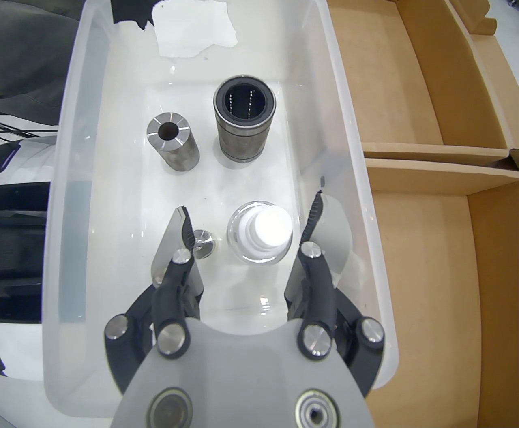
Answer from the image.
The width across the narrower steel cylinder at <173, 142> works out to 36 mm.
